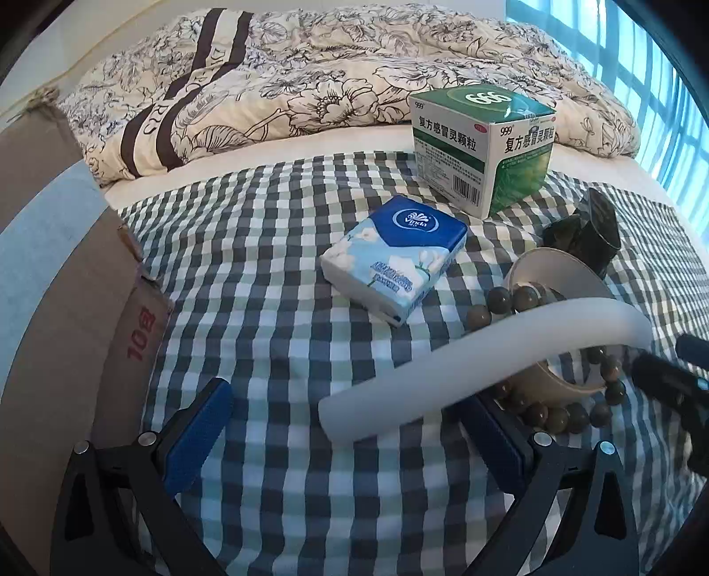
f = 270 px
depth of the tissue pack near x=394, y=254 (centimeters) = 12.9
front-most of the bed near x=275, y=247, the white tube near x=479, y=354 = white tube
camera range to the tipped paper cup near x=553, y=283 (centimeters) = 12.9
point x=535, y=425 distance from viewpoint (centimeters) = 8.9
lens-to-point x=414, y=119 distance (centimeters) = 15.8
point x=354, y=324 depth from viewpoint (centimeters) = 12.9
point x=288, y=80 range from camera (centimeters) = 27.9
estimated depth of point x=274, y=318 (centimeters) = 13.6
